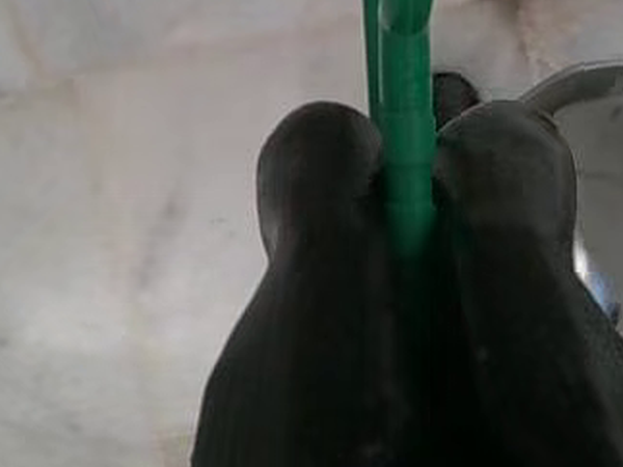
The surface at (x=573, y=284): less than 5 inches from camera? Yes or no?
Yes
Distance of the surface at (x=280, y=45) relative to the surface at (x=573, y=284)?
20.6 inches
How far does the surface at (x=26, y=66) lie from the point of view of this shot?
23.9 inches
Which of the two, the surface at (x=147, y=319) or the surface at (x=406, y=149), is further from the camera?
The surface at (x=147, y=319)
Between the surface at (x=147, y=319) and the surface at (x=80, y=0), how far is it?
10.3 inches
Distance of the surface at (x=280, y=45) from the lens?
22.5 inches
